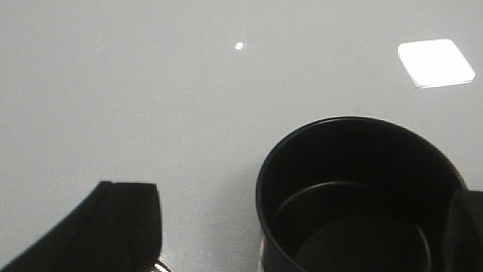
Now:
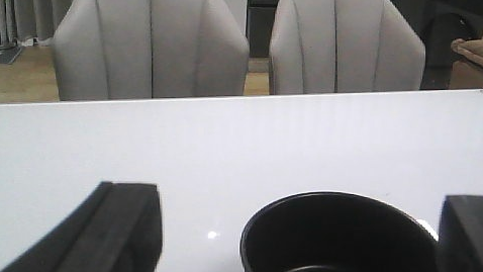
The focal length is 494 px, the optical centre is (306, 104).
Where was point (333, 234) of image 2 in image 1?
[355, 155]
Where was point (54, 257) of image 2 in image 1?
on the gripper
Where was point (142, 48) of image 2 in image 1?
out of view
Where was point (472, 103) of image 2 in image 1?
out of view
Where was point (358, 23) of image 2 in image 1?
out of view
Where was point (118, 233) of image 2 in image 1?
on the gripper
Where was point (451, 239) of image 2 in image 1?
on the gripper
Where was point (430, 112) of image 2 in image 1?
out of view
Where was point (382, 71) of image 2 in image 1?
out of view
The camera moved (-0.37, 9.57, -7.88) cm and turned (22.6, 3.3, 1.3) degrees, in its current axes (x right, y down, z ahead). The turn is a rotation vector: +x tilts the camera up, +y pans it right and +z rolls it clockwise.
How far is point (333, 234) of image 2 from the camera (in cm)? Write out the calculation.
Same point in image 1: (355, 155)
Lens distortion: small
Without the rotation = (355, 155) rotated by (-22.6, -3.3, -1.3) degrees = (334, 370)
Disparity in y = 370 − 234 = 136 px
Pixels from centre = 370 − 104 = 266 px
Depth = (focal length × move down − pixels from centre × move ahead) ÷ disparity = (494 × 9.57 − 266 × (-7.88)) ÷ 136 = (4727.58 − (-2096.08)) ÷ 136 = 6823.66 ÷ 136 = 50.2 cm
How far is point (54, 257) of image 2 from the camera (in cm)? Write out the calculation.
Same point in image 1: it moves with the camera, so can't triangulate
Depth ≈ 7.8 cm
